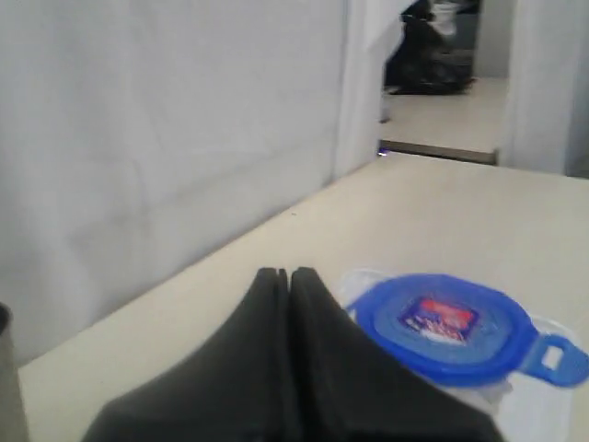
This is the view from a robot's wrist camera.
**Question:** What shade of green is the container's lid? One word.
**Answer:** Blue

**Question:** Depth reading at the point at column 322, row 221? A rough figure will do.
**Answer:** approx. 76 cm

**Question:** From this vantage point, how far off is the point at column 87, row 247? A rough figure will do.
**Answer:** approx. 52 cm

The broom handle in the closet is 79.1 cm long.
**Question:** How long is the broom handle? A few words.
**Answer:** 79.1 cm long

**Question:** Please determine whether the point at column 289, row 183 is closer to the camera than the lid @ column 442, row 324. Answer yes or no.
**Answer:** no

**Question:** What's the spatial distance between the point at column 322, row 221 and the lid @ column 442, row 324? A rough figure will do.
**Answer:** approx. 53 cm

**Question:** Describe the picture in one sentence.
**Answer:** A dark gripper reaches over a pale surface toward a blue-lidded container, with a whitish sheet hanging behind.

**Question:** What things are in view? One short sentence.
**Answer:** A container with a lid, a pale flat surface, a light curtain-like sheet and a dark gripper are in view.

